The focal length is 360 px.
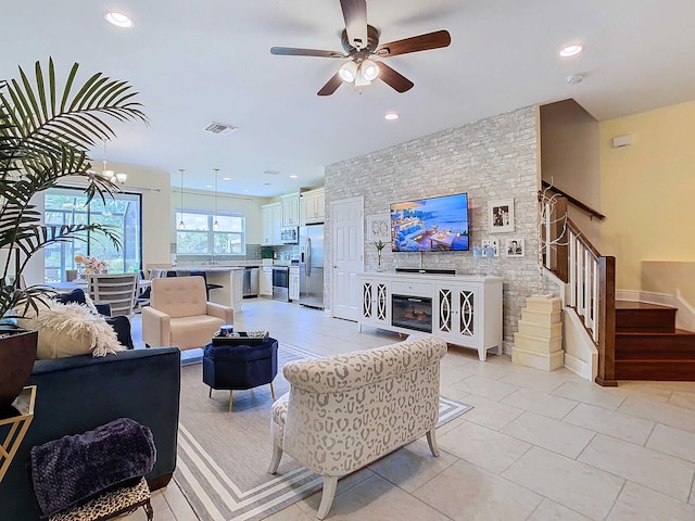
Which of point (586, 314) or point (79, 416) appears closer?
point (79, 416)

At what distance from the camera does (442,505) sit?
174cm

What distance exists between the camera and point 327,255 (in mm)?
6949

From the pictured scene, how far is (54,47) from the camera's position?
9.50 ft

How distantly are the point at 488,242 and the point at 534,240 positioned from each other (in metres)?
0.55

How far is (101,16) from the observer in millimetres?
2520

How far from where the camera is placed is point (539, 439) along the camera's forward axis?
7.72 ft

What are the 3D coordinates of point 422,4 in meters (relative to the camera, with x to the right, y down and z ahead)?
(0.50, -1.70, 2.41)

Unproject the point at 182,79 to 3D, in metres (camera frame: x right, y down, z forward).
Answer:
(-1.56, -1.71, 3.43)

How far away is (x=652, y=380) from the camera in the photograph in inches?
133

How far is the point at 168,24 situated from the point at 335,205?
14.1 ft

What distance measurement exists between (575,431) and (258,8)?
3554 millimetres

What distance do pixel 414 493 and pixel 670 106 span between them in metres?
5.05

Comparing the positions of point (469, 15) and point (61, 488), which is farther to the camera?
point (469, 15)

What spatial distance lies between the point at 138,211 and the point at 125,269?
1160 millimetres

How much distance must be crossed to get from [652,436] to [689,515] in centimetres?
80

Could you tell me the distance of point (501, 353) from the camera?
431 centimetres

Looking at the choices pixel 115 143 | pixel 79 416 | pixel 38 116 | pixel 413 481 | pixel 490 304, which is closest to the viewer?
pixel 38 116

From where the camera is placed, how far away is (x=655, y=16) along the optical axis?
2.51 meters

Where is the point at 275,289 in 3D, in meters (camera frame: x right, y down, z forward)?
(-1.87, 0.74, 9.38)

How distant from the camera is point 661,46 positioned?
2879 mm

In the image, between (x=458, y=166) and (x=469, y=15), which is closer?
(x=469, y=15)

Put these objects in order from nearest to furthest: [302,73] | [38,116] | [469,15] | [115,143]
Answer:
[38,116]
[469,15]
[302,73]
[115,143]
